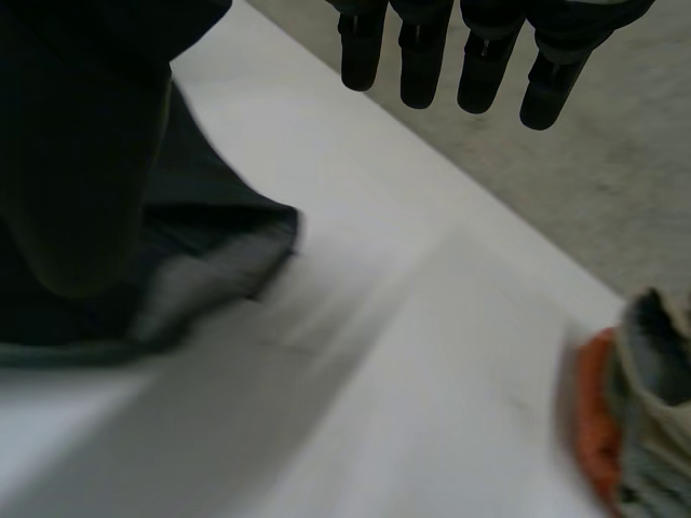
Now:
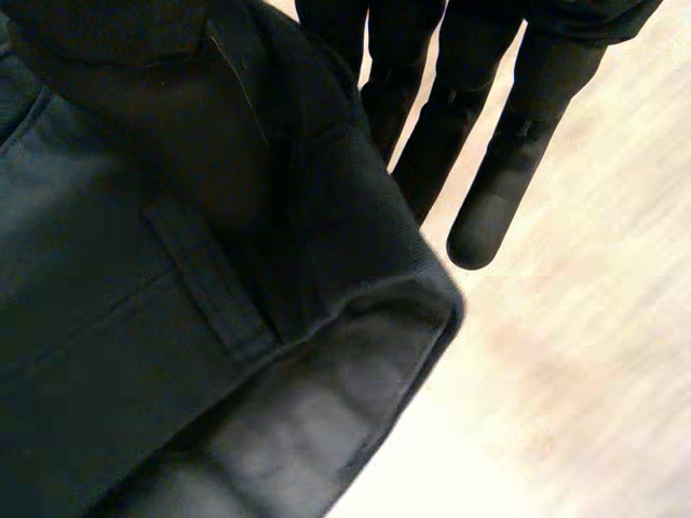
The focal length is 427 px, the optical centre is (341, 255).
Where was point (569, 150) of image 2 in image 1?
out of view
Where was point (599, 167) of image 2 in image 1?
out of view
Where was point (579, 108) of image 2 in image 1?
out of view
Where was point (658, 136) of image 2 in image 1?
out of view
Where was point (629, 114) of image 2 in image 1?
out of view
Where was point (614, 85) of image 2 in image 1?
out of view
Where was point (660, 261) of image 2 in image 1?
out of view
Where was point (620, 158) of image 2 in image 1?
out of view
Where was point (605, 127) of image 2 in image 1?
out of view
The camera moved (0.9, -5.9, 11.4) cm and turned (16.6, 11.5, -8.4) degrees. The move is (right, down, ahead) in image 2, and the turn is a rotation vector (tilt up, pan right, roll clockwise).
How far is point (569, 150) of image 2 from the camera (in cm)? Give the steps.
In image 1: out of view, so can't triangulate
Estimated depth: about 48.5 cm
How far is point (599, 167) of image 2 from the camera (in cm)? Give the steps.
In image 1: out of view, so can't triangulate
Estimated depth: about 47.3 cm
